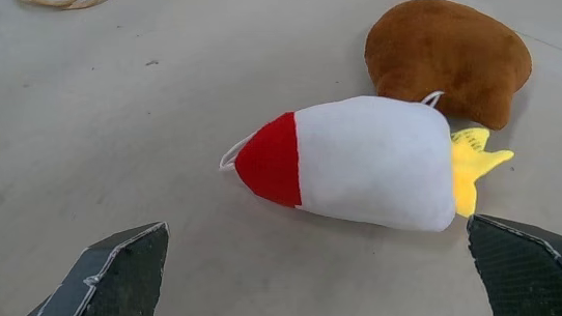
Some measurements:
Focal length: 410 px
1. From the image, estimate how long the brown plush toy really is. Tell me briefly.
9.8 centimetres or so.
